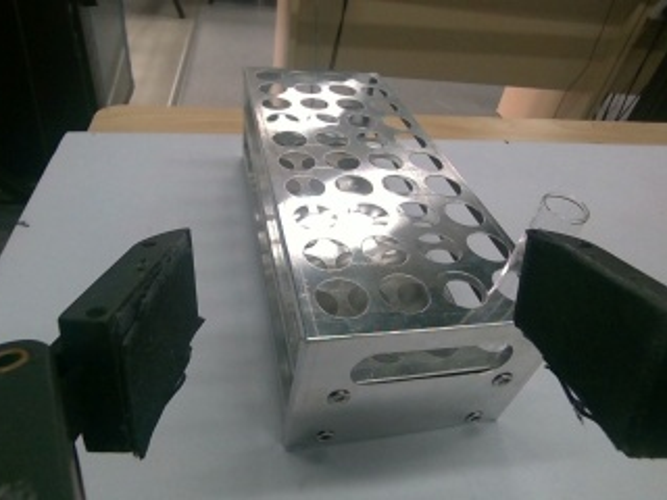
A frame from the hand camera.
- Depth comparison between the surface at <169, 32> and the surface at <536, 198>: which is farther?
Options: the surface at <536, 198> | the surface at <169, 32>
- the surface at <169, 32>
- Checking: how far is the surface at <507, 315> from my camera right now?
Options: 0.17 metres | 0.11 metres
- 0.17 metres
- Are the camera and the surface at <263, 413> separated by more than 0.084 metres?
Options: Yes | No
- Yes
